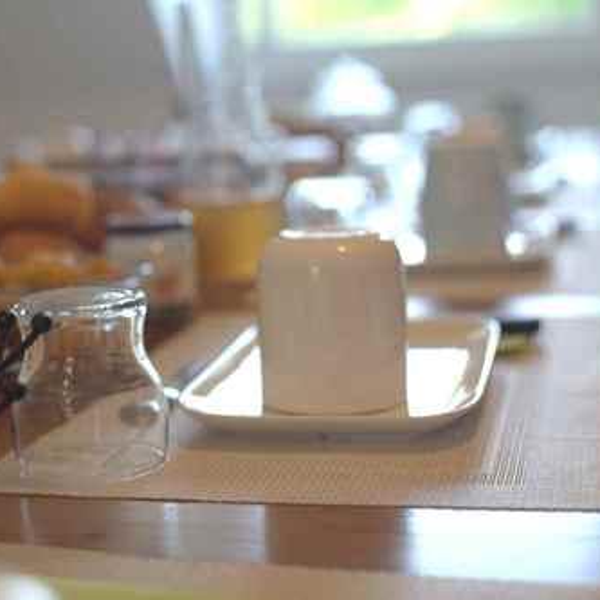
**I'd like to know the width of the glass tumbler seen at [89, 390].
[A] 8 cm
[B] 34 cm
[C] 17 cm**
[A] 8 cm

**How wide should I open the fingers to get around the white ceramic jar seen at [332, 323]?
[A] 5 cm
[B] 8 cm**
[B] 8 cm

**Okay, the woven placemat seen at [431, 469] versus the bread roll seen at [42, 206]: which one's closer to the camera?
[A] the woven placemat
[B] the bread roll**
[A] the woven placemat

